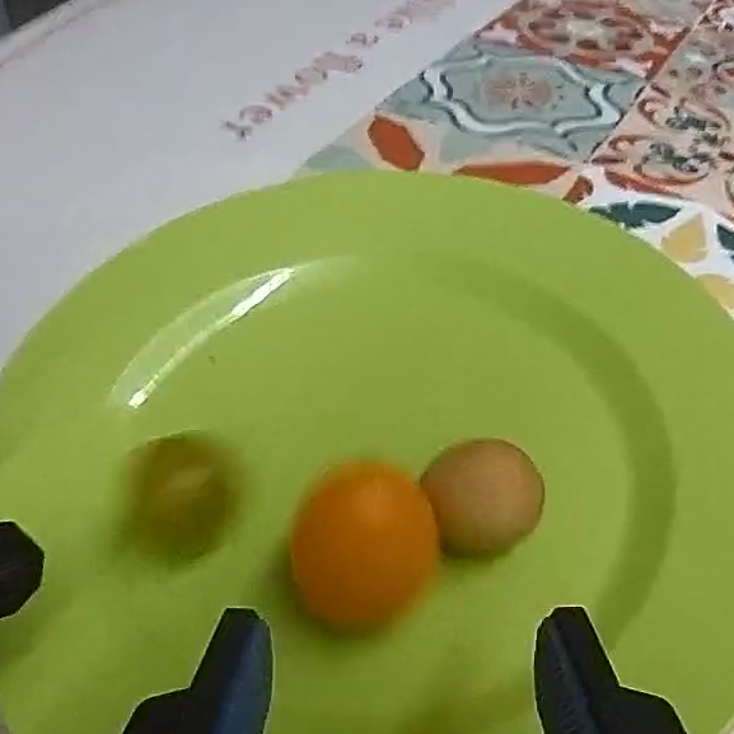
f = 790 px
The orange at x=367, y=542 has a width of 3.6 cm.
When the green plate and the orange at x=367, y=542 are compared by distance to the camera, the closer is the orange.
